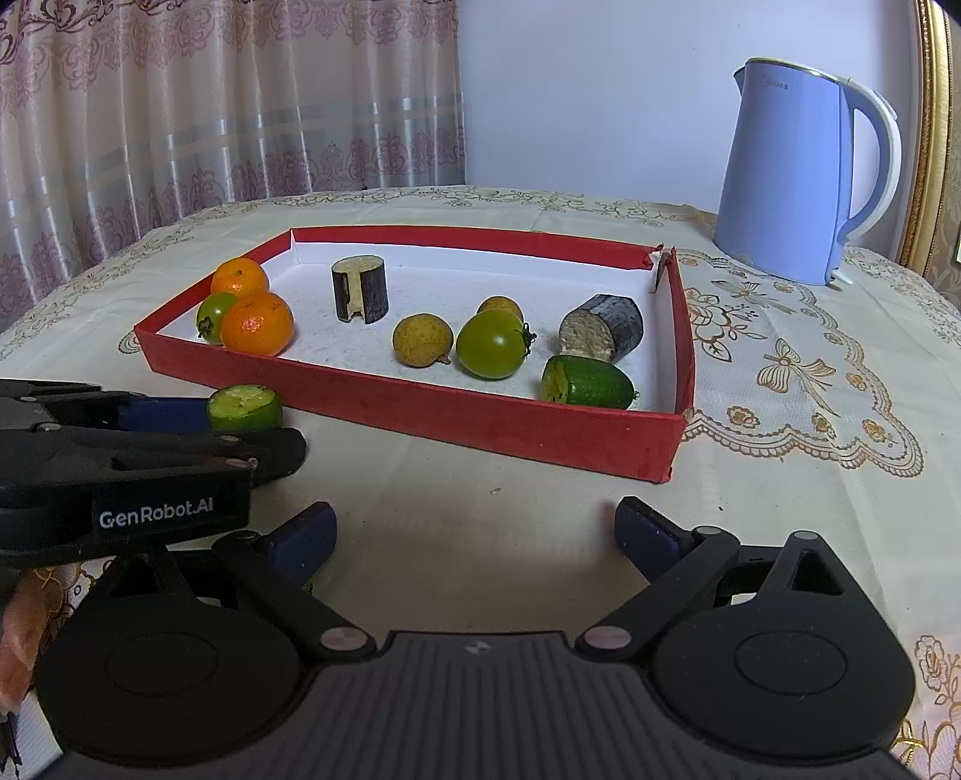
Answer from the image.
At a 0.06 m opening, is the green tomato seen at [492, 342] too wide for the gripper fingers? No.
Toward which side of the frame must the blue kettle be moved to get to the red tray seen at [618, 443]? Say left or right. Left.
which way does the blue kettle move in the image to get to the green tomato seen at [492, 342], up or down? Down.
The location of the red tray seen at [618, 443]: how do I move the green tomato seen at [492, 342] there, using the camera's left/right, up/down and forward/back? Right 0.045 m, down 0.043 m and back 0.051 m.
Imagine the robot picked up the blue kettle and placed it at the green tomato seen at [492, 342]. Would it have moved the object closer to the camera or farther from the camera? Closer.
